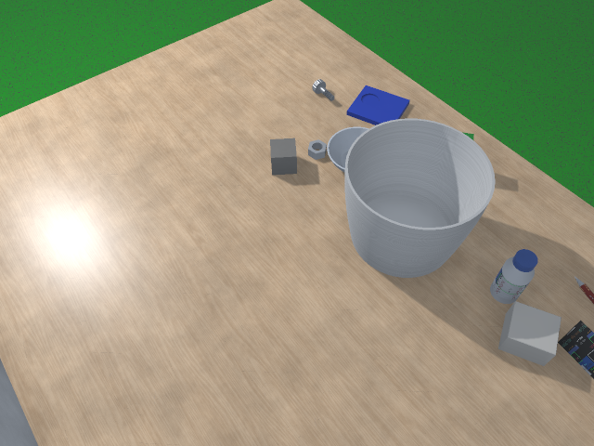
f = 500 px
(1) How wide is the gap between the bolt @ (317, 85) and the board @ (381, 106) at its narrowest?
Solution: 0.037 m
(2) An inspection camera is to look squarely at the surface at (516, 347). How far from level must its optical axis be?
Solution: 0 deg
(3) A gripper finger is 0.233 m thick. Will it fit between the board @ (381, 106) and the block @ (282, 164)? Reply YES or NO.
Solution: NO
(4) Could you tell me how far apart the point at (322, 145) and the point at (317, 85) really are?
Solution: 0.164 m
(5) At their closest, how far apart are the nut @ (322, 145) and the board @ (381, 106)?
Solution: 0.104 m
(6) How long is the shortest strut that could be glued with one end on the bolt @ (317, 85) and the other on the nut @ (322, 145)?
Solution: 0.118 m
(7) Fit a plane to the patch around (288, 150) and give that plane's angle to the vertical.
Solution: 90 deg
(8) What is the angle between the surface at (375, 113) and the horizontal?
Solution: 0 deg
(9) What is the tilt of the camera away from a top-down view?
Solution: 36 deg
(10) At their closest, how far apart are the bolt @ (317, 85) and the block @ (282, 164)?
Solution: 0.157 m
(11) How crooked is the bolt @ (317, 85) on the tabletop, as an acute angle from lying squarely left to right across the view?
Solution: 55 deg
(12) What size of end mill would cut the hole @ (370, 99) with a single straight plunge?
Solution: 0.037 m
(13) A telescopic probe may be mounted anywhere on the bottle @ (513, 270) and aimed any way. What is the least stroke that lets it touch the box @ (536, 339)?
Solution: 0.017 m
